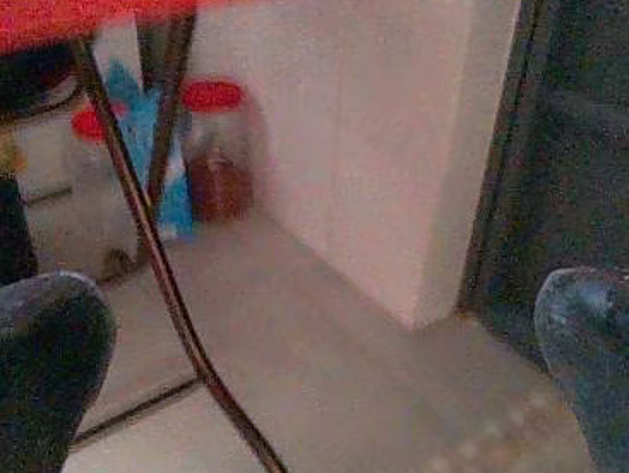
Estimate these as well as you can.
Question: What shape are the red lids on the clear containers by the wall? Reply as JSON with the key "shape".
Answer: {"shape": "round"}

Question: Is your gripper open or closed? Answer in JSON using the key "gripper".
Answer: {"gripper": "open"}

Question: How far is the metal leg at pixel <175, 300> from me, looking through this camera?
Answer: approximately 79.5 centimeters

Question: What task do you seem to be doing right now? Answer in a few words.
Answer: Unclear; nothing is being held

